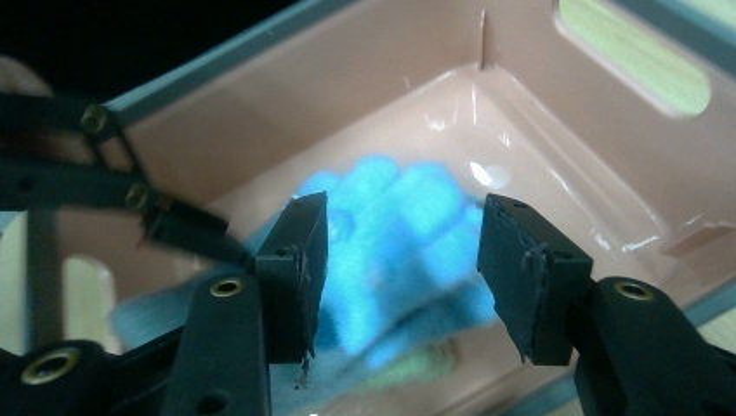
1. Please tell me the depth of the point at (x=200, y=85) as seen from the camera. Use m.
0.190 meters
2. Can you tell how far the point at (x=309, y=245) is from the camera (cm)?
7.9 centimeters
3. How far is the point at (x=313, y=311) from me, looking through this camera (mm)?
81 millimeters
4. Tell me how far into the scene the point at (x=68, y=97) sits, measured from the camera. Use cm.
9.8 centimeters
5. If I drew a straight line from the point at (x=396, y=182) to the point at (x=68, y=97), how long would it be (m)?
0.108 meters
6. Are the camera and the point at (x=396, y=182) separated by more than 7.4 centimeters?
yep
